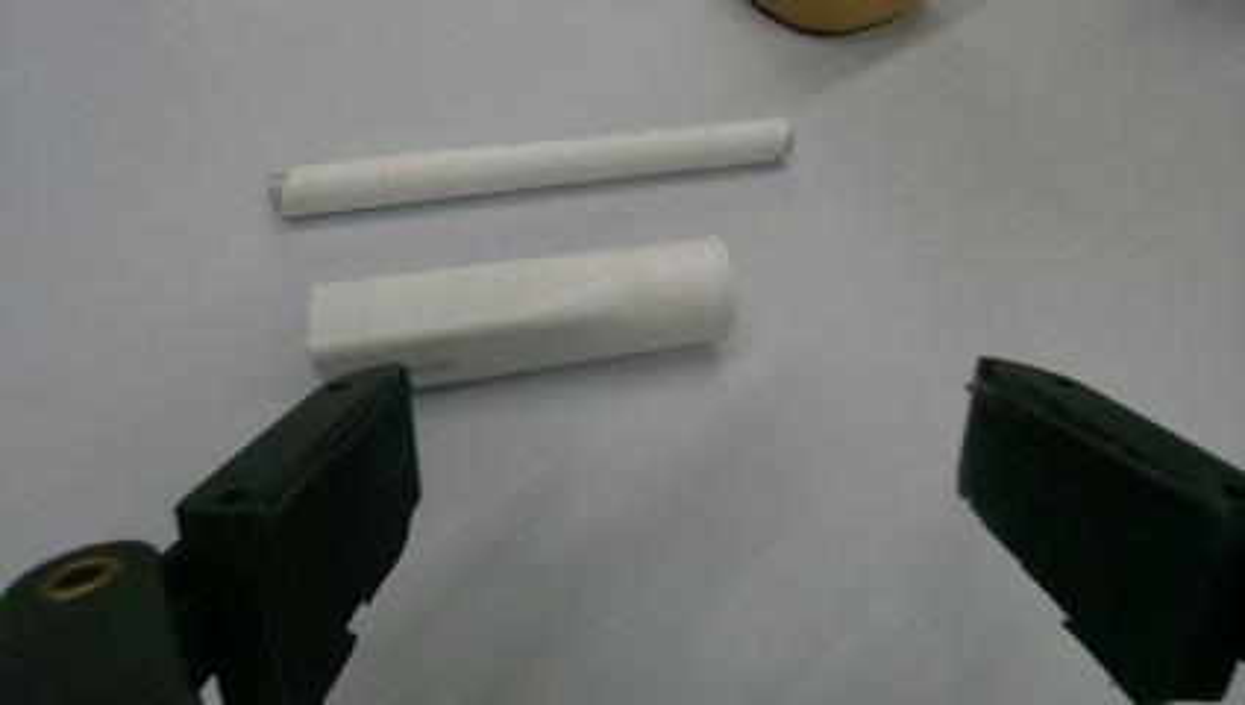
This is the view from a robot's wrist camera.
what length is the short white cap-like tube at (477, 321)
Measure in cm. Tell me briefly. Somewhere around 8.6cm.
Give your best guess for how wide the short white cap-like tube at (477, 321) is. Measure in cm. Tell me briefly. Probably around 2.2cm.
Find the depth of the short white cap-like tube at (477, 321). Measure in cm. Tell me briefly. It's roughly 12.8cm from the lens.
